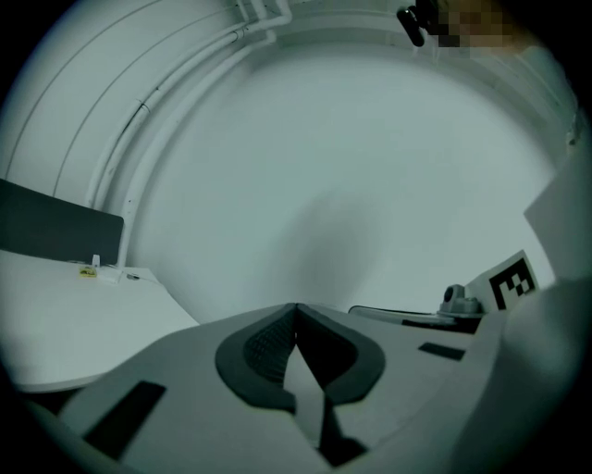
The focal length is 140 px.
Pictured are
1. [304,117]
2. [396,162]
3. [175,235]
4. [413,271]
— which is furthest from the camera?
[175,235]

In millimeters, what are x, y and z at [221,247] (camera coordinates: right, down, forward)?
(-310, 42, 540)

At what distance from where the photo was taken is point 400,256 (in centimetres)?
37.1

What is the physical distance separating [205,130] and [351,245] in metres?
1.167

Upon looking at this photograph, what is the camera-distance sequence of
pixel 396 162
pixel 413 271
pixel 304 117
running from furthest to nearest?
pixel 304 117, pixel 396 162, pixel 413 271

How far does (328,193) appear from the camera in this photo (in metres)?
0.462

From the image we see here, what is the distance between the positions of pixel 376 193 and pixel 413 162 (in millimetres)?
219

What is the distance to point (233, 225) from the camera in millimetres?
540

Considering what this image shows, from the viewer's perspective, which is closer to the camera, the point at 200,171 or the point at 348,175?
the point at 348,175

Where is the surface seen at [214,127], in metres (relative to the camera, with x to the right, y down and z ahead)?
(-0.551, -0.745, 0.713)

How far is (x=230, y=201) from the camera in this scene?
1.848 ft

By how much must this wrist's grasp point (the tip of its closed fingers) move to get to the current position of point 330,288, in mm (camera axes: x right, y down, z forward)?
(100, 105, 304)

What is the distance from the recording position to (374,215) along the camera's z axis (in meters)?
0.412

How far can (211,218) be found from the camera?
0.578 meters

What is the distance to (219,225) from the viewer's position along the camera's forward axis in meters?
0.559

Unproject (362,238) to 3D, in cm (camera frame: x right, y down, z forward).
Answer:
(20.6, 0.2, 41.2)

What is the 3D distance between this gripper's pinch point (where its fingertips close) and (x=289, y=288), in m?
0.359

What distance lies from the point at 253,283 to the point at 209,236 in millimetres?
302

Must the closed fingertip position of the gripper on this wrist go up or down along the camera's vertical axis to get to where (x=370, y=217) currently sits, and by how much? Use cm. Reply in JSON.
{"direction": "up", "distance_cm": 12.0}

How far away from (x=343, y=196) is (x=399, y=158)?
0.915 feet

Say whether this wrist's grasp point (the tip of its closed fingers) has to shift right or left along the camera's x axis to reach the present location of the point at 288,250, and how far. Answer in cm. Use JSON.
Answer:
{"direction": "left", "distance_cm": 3.5}

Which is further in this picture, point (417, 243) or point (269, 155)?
point (269, 155)

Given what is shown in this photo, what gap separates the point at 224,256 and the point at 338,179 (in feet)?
1.740

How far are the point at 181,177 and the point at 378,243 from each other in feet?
3.599

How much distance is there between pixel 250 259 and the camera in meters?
0.499

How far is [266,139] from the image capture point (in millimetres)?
573
